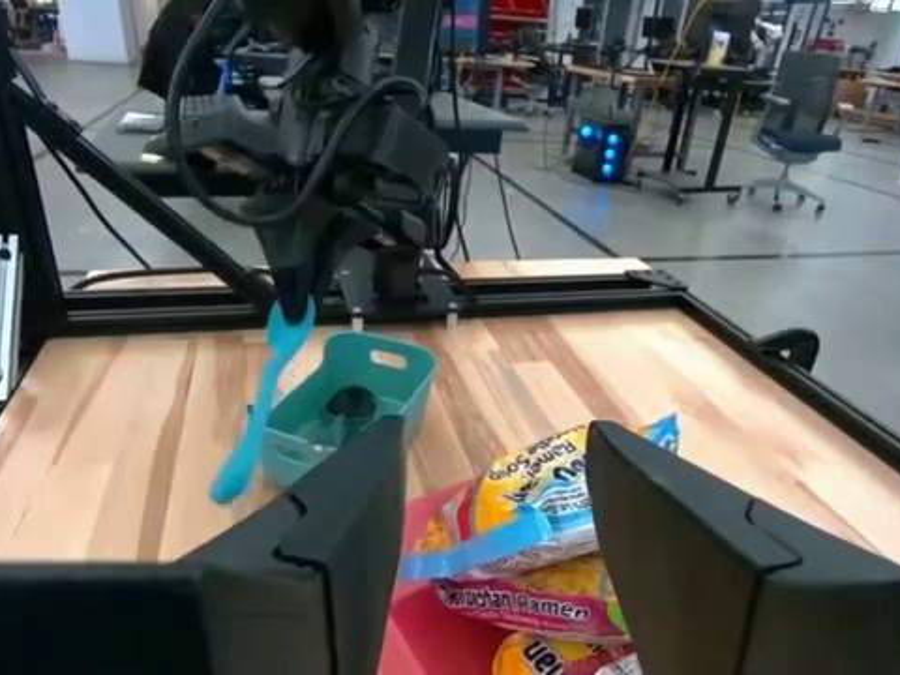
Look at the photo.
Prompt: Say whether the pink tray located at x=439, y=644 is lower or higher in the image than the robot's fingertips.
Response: Lower.

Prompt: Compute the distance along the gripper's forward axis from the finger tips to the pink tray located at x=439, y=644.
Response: Roughly 16.2cm.

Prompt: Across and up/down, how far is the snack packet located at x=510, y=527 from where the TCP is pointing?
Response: 1.9cm to the right and 11.7cm down.

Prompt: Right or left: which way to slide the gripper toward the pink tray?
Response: Left.

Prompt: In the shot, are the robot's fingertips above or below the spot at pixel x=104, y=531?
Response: Above.

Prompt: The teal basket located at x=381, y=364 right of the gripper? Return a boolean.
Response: False

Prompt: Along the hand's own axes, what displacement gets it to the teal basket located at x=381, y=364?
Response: 6.5cm to the left, 15.0cm down and 39.6cm forward.

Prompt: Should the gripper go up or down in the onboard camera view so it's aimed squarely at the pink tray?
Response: Down.

